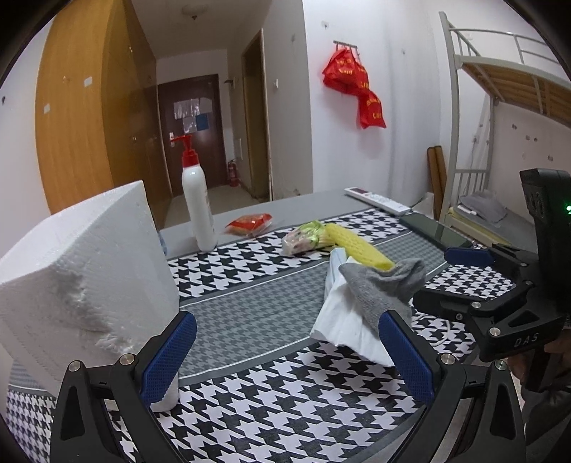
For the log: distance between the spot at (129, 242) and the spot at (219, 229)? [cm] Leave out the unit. 30.0
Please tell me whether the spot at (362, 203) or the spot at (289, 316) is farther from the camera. spot at (362, 203)
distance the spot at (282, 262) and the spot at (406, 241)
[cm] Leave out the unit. 22.6
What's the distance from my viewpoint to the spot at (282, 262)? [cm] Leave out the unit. 32.8
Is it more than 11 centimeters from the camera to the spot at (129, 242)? yes
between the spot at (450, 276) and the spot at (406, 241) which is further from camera spot at (406, 241)
